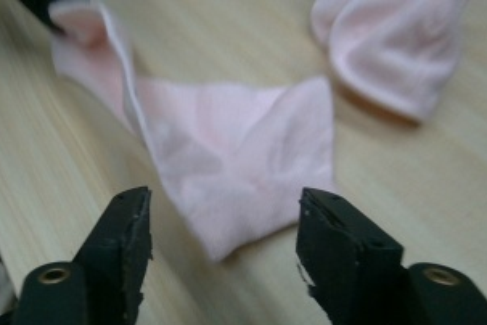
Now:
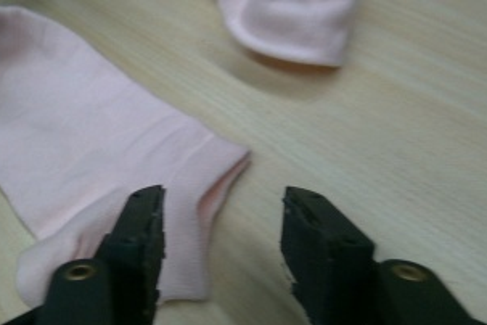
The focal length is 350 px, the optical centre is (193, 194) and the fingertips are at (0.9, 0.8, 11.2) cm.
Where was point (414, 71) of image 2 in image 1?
out of view
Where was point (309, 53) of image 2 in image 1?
[406, 105]
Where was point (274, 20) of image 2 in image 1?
[380, 66]
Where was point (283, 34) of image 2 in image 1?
[385, 81]
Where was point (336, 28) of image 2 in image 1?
[433, 90]
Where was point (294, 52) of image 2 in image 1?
[393, 100]
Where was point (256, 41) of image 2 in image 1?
[358, 80]
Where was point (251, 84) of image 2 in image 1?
[338, 118]
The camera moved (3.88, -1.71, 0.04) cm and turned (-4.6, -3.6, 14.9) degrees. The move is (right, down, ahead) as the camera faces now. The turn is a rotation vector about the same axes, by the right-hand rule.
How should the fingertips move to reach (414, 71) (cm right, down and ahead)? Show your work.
In image 1: out of view, so can't triangulate
Estimated depth ≈ 14.0 cm
Right of the camera ≈ 9.0 cm
Down from the camera ≈ -4.9 cm
Offset = (right, down, depth) - fingertips = (9.0, -4.9, 14.0) - (0.9, 0.8, 11.2) = (8.1, -5.7, 2.8) cm
Is that point where the fingertips would close? no
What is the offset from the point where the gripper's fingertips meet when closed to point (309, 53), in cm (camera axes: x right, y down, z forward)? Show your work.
In image 1: (406, 105)
Lens distortion: small
Without the rotation = (406, 105) rotated by (4.6, 3.6, -14.9) degrees = (408, 11)
Shift in x = 408 - 309 = 99 px
Pixels from centre = 408 - 193 = 215 px
Depth = (focal length · move right - pixels from centre · move ahead) / shift = (350 · 3.88 - 215 · 0.04) / 99 = (1358 - 8.6) / 99 = 1349.4 / 99 = 13.6 cm
Right of the camera = (x - centre x) · depth / focal length = (309 - 193) · 13.6 / 350 = 4.5 cm
Down from the camera = (y - centre y) · depth / focal length = (53 - 194) · 13.6 / 350 = -5.5 cm
Offset = (right, down, depth) - fingertips = (4.5, -5.5, 13.6) - (0.9, 0.8, 11.2) = (3.6, -6.3, 2.4) cm
Is that point where the fingertips would close? no
